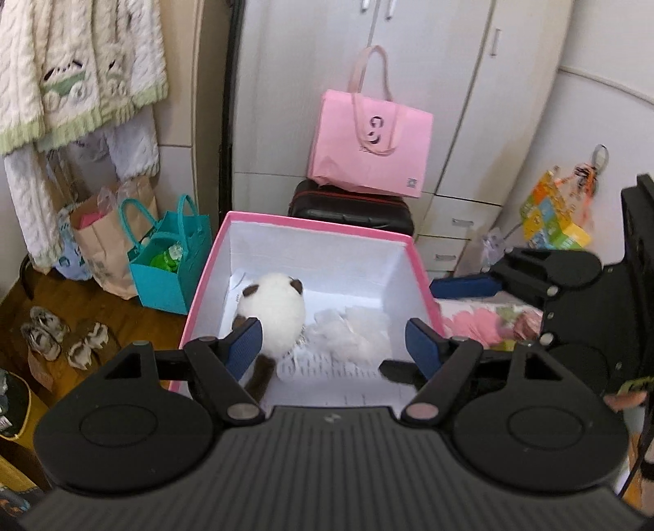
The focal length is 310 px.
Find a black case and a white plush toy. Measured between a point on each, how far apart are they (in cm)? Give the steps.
Black case: pixel (321, 203), depth: about 80.3 cm
White plush toy: pixel (273, 299), depth: about 27.0 cm
Difference across the image: about 17.5 cm
Depth difference = 80.3 - 27.0 = 53.3 cm
Distance = sqrt(difference across the image^2 + depth difference^2) = sqrt(17.5^2 + 53.3^2) = 56.1 cm
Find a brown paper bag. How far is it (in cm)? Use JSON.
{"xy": [103, 242], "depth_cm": 71.5}
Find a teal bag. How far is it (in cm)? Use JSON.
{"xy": [164, 290], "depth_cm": 77.2}
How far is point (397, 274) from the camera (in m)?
0.34
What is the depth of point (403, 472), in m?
0.04
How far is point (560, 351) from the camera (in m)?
0.11
